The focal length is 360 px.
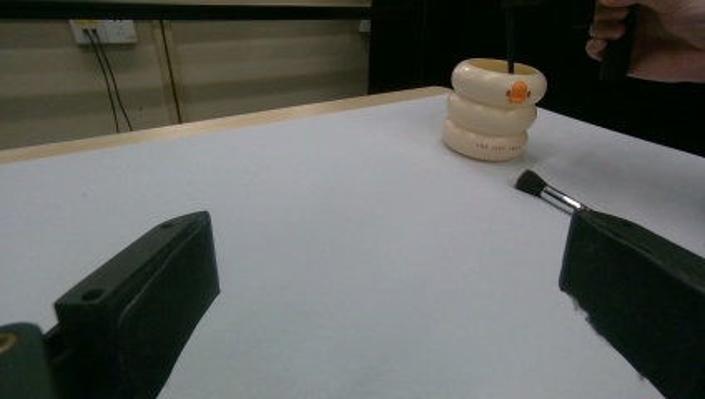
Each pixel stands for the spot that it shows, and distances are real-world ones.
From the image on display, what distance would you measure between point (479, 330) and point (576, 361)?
5.3 cm

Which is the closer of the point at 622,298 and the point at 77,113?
the point at 622,298

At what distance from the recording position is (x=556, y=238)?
300mm

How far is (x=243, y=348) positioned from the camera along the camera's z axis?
0.638 feet

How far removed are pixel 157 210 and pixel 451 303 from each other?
0.24m

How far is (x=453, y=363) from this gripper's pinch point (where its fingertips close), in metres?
0.12

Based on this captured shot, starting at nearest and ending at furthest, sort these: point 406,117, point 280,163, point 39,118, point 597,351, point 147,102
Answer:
point 597,351 → point 280,163 → point 406,117 → point 39,118 → point 147,102

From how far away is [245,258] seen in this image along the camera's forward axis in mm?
253

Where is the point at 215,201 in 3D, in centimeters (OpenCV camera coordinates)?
(-11.8, 0.2, 31.0)

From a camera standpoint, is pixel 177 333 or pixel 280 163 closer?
pixel 177 333

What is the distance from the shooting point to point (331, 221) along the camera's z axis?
0.30 m

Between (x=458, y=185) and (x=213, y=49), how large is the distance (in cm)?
136.8

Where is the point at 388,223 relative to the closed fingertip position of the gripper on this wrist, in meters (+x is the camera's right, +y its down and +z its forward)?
(0.020, 0.012, 0.188)

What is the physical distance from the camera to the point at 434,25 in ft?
4.66

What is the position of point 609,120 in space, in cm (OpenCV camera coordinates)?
(66.9, -20.8, 93.3)

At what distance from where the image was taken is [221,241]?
0.27m

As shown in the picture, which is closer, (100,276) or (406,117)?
(100,276)

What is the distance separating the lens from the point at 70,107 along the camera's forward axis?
1.20 m

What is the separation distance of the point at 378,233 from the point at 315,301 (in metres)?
0.09

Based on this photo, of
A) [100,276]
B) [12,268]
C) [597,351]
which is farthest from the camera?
[12,268]

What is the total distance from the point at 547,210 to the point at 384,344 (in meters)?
0.22

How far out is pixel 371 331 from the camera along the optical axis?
8.23 inches

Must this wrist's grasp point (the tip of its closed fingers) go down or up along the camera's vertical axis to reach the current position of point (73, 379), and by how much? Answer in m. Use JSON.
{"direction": "down", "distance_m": 0.021}

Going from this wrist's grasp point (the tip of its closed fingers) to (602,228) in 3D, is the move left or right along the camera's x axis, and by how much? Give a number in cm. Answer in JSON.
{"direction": "right", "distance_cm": 4.8}

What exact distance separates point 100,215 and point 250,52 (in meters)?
1.40

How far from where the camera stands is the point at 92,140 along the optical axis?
1.446 ft

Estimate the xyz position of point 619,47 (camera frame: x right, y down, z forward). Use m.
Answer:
(0.263, -0.151, 0.353)
